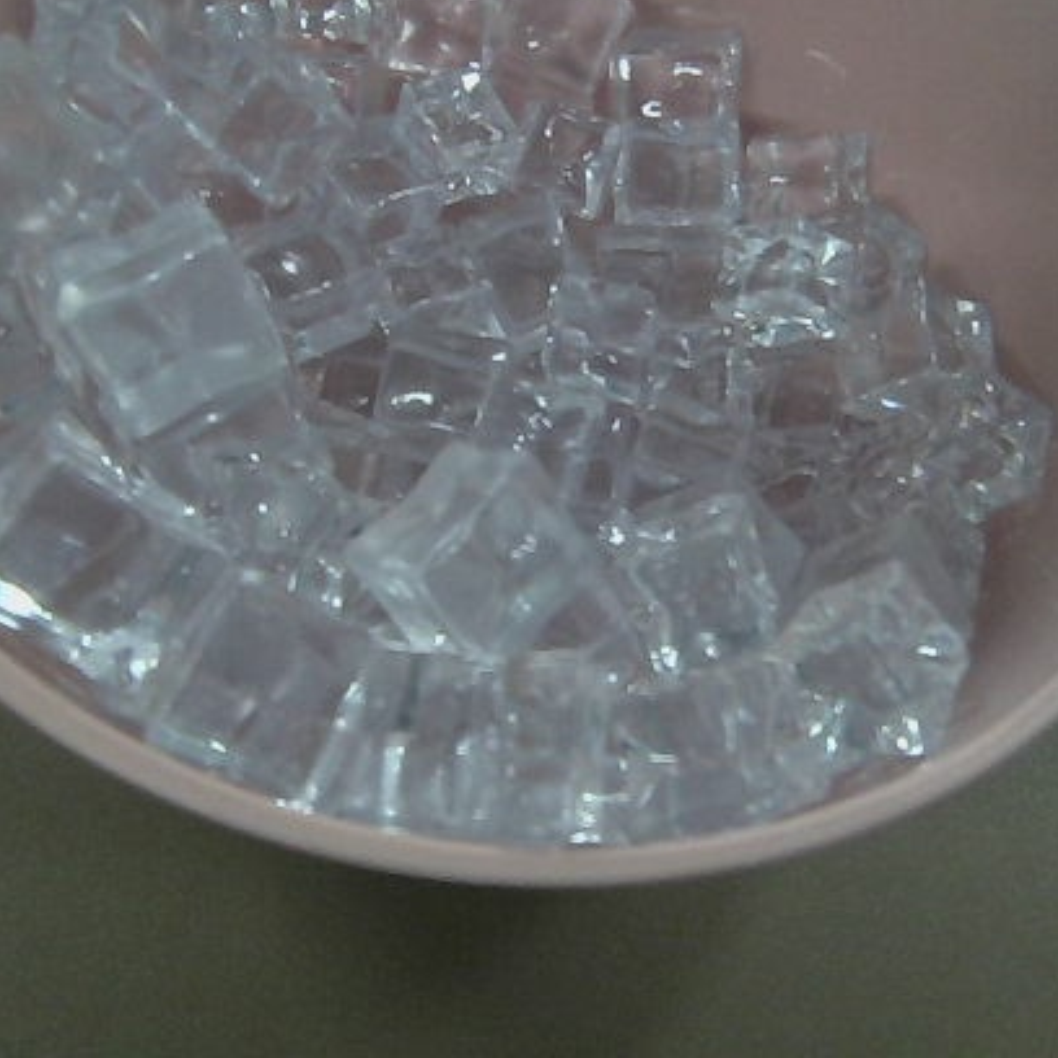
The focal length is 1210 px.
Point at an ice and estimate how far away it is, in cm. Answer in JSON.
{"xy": [481, 553], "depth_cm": 16.2}
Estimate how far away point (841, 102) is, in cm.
24.2
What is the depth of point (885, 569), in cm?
16.5
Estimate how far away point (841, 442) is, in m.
0.205
